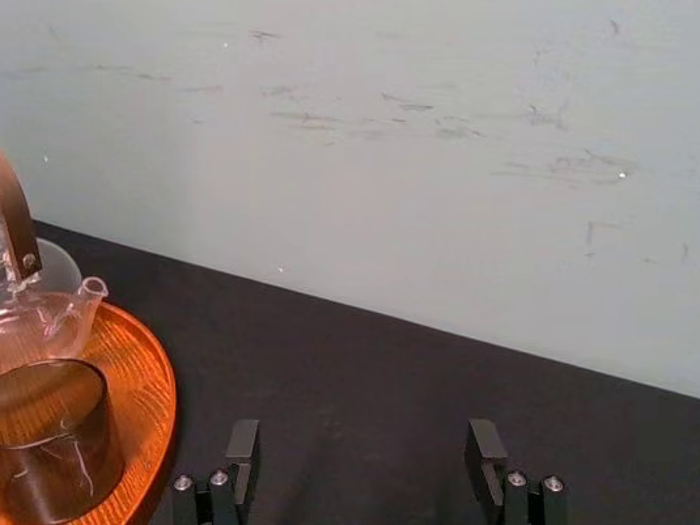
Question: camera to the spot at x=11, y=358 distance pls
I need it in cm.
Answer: Somewhere near 31.0 centimeters.

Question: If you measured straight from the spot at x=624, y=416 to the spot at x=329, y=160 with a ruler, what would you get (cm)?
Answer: Roughly 29.6 centimeters.

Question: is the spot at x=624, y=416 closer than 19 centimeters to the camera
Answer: no

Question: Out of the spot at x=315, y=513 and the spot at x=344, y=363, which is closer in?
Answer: It's the spot at x=315, y=513.

